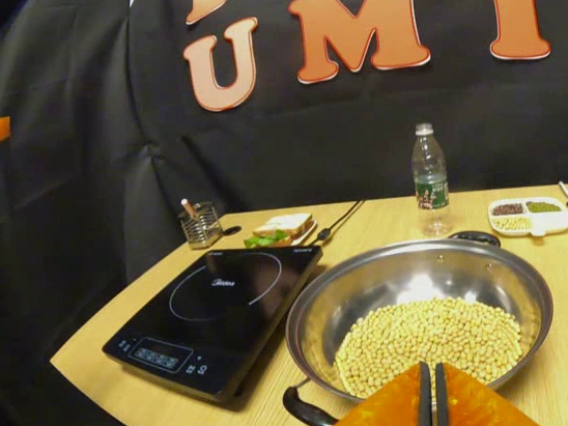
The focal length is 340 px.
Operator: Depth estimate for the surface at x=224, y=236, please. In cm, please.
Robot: 84.4cm, roughly.
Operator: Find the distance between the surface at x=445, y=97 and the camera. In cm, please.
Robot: The surface at x=445, y=97 sits about 68.7cm away.
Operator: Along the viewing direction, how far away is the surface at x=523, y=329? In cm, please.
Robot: Looks like 24.4cm.
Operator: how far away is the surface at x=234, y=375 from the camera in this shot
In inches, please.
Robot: The surface at x=234, y=375 sits about 12.3in away.
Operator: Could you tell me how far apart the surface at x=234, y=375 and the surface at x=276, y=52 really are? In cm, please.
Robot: Estimated: 86.0cm.
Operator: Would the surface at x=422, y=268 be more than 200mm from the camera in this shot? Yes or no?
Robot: Yes.
